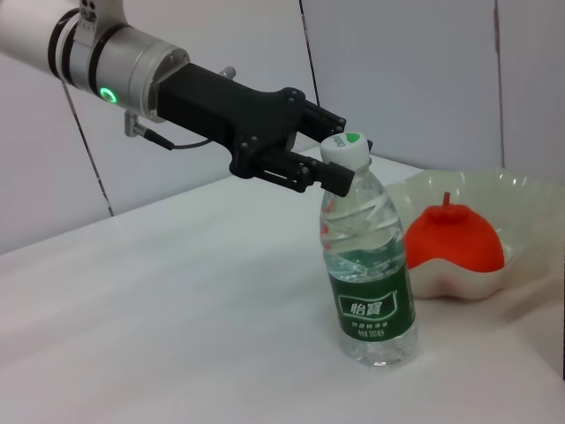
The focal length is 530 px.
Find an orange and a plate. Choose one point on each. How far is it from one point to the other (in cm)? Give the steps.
Orange: at (454, 243), depth: about 46.2 cm
Plate: at (503, 190), depth: about 56.5 cm
Difference across the image: about 9.7 cm
Depth difference = 56.5 - 46.2 = 10.3 cm
Distance = sqrt(difference across the image^2 + depth difference^2) = sqrt(9.7^2 + 10.3^2) = 14.1 cm
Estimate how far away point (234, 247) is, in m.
0.66
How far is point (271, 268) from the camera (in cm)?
59.7
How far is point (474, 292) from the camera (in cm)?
44.7
